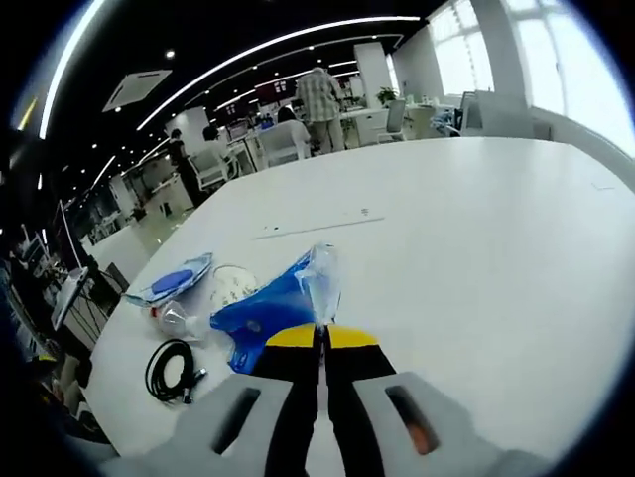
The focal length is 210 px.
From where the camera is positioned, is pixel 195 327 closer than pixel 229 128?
Yes

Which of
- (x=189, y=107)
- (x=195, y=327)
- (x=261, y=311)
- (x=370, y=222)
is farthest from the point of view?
(x=189, y=107)

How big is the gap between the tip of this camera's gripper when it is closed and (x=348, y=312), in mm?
121

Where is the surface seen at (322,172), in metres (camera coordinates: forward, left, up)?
(0.706, -0.008, 0.217)

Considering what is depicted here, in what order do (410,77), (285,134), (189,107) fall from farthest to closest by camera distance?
(189,107)
(410,77)
(285,134)

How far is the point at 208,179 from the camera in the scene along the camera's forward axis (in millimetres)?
2567

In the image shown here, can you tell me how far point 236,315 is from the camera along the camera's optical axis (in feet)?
0.53

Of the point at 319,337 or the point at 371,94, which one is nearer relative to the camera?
the point at 319,337

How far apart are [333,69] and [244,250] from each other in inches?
241.55

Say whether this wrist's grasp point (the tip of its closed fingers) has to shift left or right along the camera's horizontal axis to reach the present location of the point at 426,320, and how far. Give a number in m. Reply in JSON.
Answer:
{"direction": "right", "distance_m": 0.106}

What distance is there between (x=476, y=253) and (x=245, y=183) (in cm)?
89.8

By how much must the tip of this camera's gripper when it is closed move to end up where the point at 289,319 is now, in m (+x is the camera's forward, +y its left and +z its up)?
(0.007, 0.033, -0.003)

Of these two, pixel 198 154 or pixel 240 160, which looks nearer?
pixel 198 154

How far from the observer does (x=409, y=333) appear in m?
0.19

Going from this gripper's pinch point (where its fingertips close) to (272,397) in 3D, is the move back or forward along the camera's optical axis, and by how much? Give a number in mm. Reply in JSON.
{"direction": "back", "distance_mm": 77}

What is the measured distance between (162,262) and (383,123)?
8.832 ft

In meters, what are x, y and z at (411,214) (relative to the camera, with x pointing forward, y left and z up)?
(0.371, -0.171, 0.040)

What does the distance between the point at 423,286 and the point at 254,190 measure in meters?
0.68

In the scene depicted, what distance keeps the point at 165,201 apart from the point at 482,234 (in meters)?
5.58

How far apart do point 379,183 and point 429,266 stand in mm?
312

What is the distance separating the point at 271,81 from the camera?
7.780 feet

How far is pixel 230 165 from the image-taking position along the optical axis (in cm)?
275.4

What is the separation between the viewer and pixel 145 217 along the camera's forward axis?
12.677 feet

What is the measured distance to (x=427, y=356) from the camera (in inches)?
6.50

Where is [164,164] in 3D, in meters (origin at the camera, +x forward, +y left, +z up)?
(4.142, 4.100, 1.847)

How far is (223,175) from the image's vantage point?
2559 millimetres

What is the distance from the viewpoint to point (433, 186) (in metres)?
0.43
